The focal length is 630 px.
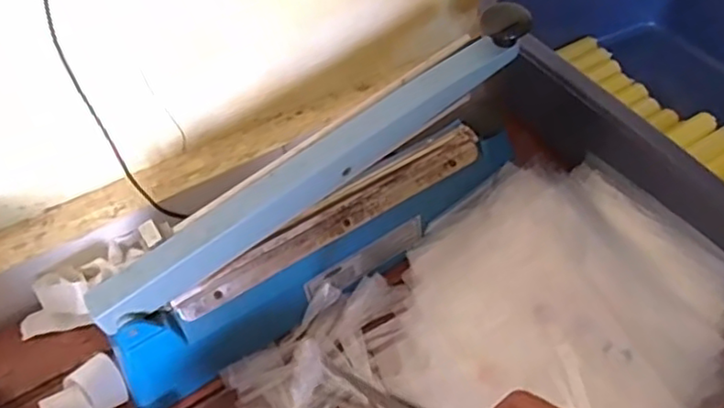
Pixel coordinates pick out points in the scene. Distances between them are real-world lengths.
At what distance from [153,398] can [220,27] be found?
32.5 centimetres

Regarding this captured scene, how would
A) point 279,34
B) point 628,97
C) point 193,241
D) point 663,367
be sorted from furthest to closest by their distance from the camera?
point 628,97
point 279,34
point 663,367
point 193,241

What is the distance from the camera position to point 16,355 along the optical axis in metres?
0.592

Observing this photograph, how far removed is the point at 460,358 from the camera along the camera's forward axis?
544 millimetres

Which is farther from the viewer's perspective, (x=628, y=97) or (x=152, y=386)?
(x=628, y=97)

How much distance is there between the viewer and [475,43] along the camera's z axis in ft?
1.759

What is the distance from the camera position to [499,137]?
616mm

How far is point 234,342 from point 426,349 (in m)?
0.162

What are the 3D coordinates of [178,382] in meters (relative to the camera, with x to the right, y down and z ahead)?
(-0.144, 0.140, 0.540)

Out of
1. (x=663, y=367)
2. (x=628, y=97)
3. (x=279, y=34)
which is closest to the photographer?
(x=663, y=367)

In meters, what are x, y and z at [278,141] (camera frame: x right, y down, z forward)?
(-0.086, -0.068, 0.673)

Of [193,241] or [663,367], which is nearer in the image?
[193,241]

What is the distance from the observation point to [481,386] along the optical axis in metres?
0.530

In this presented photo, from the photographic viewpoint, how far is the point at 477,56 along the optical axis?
536 millimetres

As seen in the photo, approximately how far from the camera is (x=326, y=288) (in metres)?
0.565

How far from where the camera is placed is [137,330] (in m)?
0.488

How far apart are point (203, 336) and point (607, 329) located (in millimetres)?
341

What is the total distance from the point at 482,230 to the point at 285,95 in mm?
256

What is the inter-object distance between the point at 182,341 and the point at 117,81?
0.787 ft

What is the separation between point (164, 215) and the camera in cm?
63.1

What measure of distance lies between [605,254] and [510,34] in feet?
0.757

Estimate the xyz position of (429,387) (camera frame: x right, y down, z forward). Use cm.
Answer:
(5.9, 15.1, 54.3)

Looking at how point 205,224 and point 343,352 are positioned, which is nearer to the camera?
point 205,224
